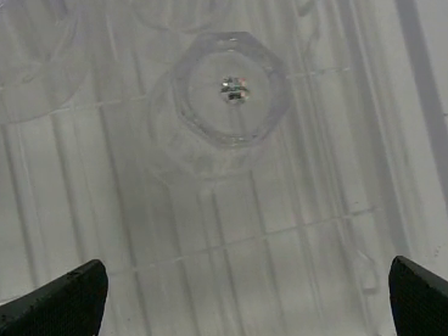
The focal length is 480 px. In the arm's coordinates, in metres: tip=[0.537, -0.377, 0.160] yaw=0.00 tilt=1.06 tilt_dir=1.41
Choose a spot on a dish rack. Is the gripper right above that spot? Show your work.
Dish rack: at (248, 328)
Going straight down, the gripper lands at: (181, 277)
Gap right in the picture ≈ 0.042 m
Gap up in the picture ≈ -0.030 m
Picture right, in the arm's axes = (cos(yaw), sin(yaw)) = (cos(0.00), sin(0.00)) = (1.000, 0.000)
Picture up, in the arm's axes = (-sin(yaw), cos(yaw)) = (0.000, 1.000)
Move = gap right × picture right + gap up × picture up = 0.042 × (1.000, 0.000) + (-0.030) × (0.000, 1.000) = (0.042, -0.030) m
Goal = tip + move = (0.537, -0.377) + (0.042, -0.030) = (0.579, -0.407) m
Length of the move = √(0.042² + (-0.030)²) = 0.052 m
Lined up (within 0.02 m)? 0.052 ≥ 0.02, so no
